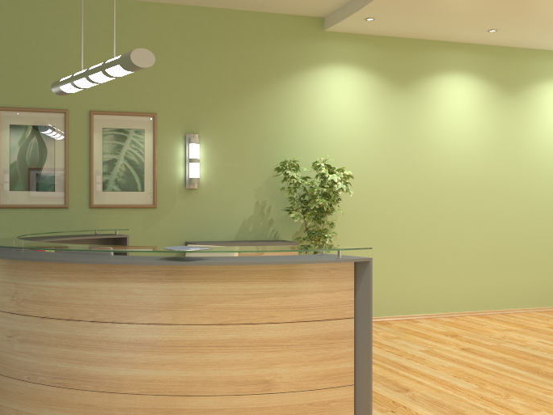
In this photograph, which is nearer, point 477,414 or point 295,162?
point 477,414

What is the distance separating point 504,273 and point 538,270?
52cm

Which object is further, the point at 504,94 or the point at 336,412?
the point at 504,94

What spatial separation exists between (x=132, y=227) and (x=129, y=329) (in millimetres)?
3580

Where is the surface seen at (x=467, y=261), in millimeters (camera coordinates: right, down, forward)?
(2343, 665, 8956)

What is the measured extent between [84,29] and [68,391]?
14.3 feet

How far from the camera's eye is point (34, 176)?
7029mm

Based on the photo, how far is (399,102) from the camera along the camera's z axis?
8577mm

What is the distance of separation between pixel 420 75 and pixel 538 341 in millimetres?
3336

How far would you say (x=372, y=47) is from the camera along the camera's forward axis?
8442 mm

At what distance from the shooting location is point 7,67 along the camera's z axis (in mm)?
6926

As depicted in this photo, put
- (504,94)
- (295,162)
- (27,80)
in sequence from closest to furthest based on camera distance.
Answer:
(27,80), (295,162), (504,94)

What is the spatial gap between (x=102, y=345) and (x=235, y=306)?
78 centimetres

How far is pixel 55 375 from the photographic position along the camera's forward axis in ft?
13.3

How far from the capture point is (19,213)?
698 cm

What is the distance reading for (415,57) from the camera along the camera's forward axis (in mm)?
8660

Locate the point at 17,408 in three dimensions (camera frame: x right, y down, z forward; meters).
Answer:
(-1.54, 1.20, 4.21)

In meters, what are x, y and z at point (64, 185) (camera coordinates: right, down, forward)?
(-2.14, -0.22, 7.14)

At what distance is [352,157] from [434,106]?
1282 mm

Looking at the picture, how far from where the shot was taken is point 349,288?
4176 mm

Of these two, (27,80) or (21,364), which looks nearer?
(21,364)

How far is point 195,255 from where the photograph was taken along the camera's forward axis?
5.76 m

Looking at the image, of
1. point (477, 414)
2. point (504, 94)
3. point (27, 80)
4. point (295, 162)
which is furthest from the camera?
point (504, 94)
